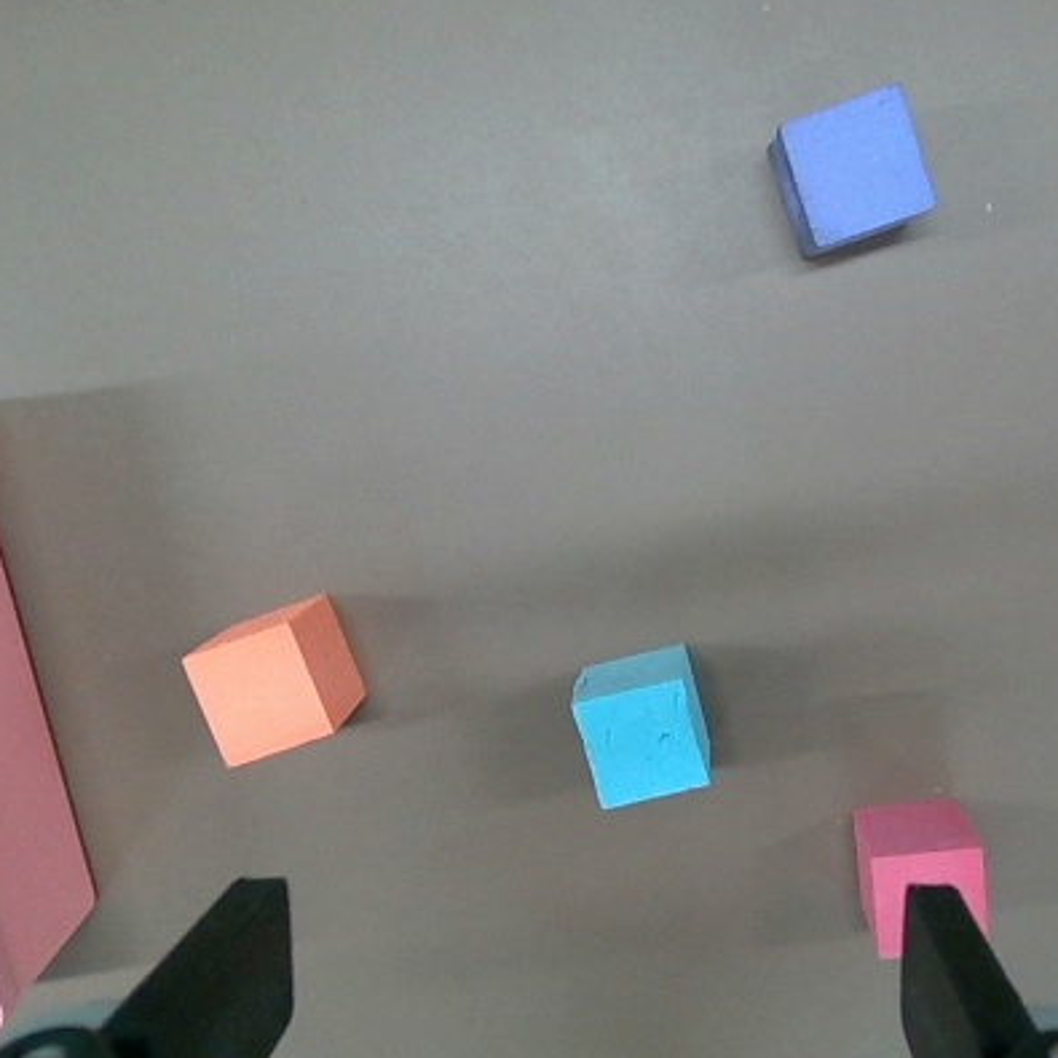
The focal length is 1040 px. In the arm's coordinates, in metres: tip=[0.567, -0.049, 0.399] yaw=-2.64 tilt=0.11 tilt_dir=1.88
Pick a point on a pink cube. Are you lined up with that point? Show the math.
Pink cube: pixel (912, 845)
Where the gripper would land: (663, 486)
Error right in the picture ≈ 0.129 m
Error up in the picture ≈ -0.183 m
Picture right, in the arm's axes = (cos(yaw), sin(yaw)) = (cos(-2.64), sin(-2.64)) = (-0.877, -0.481)
Picture up, in the arm's axes = (-sin(yaw), cos(yaw)) = (0.481, -0.877)
Move = error right · picture right + error up · picture up = 0.129 · (-0.877, -0.481) + (-0.183) · (0.481, -0.877) = (-0.201, 0.098) m
Target = tip + move = (0.567, -0.049) + (-0.201, 0.098) = (0.366, 0.049) m
Distance to move = √((-0.201)² + 0.098²) = 0.224 m
Lined up (within 0.02 m)? 0.224 ≥ 0.02, so no
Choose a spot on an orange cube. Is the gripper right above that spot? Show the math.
Orange cube: pixel (274, 684)
Where the gripper would land: (663, 486)
Error right in the picture ≈ -0.195 m
Error up in the picture ≈ -0.088 m
Picture right, in the arm's axes = (cos(yaw), sin(yaw)) = (cos(-2.64), sin(-2.64)) = (-0.877, -0.481)
Picture up, in the arm's axes = (-sin(yaw), cos(yaw)) = (0.481, -0.877)
Move = error right · picture right + error up · picture up = -0.195 · (-0.877, -0.481) + (-0.088) · (0.481, -0.877) = (0.129, 0.171) m
Target = tip + move = (0.567, -0.049) + (0.129, 0.171) = (0.696, 0.122) m
Distance to move = √(0.129² + 0.171²) = 0.214 m
Lined up (within 0.02 m)? 0.214 ≥ 0.02, so no
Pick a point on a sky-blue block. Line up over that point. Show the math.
Sky-blue block: pixel (638, 703)
Where the gripper would land: (663, 486)
Error right in the picture ≈ -0.013 m
Error up in the picture ≈ -0.098 m
Picture right, in the arm's axes = (cos(yaw), sin(yaw)) = (cos(-2.64), sin(-2.64)) = (-0.877, -0.481)
Picture up, in the arm's axes = (-sin(yaw), cos(yaw)) = (0.481, -0.877)
Move = error right · picture right + error up · picture up = -0.013 · (-0.877, -0.481) + (-0.098) · (0.481, -0.877) = (-0.036, 0.092) m
Target = tip + move = (0.567, -0.049) + (-0.036, 0.092) = (0.531, 0.043) m
Distance to move = √((-0.036)² + 0.092²) = 0.099 m
Lined up before the move (within 0.02 m)? 0.099 ≥ 0.02, so no
